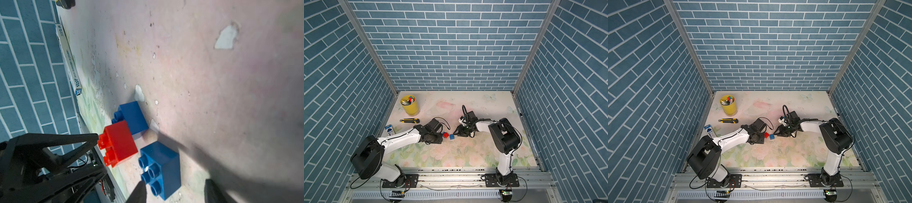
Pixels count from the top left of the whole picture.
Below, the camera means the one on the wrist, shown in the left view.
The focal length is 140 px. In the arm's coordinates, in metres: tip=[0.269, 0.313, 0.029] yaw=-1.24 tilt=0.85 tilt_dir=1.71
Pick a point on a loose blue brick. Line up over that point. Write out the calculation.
Loose blue brick: at (160, 169)
Going straight down, the gripper lands at: (189, 170)
Gap right in the picture ~ -0.010 m
Gap up in the picture ~ 0.005 m
Picture right, in the arm's axes = (cos(yaw), sin(yaw)) = (cos(-1.24), sin(-1.24)) = (0.325, -0.946)
Picture up, in the arm's axes = (-sin(yaw), cos(yaw)) = (0.946, 0.325)
Move = gap right * picture right + gap up * picture up = -0.010 * (0.325, -0.946) + 0.005 * (0.946, 0.325) = (0.001, 0.011) m
Target = tip + move = (0.269, 0.313) + (0.001, 0.011) = (0.270, 0.324) m
Distance to move = sqrt(0.001**2 + 0.011**2) = 0.011 m
Lined up to begin with (within 0.02 m)? 0.011 < 0.02, so yes
